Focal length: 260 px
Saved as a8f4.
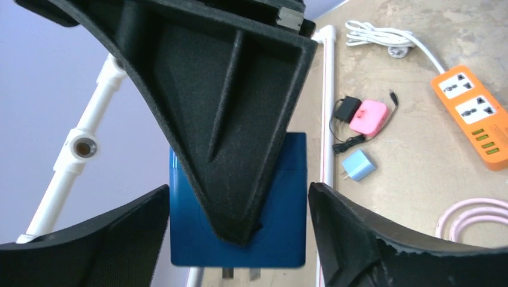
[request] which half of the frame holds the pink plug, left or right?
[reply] right
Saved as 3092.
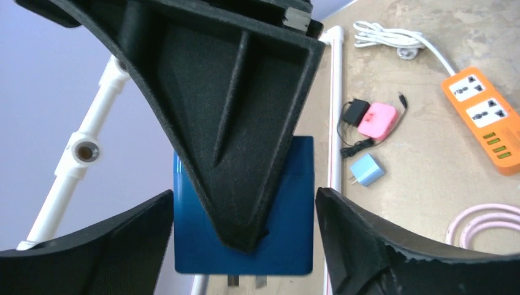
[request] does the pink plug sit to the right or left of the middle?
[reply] right
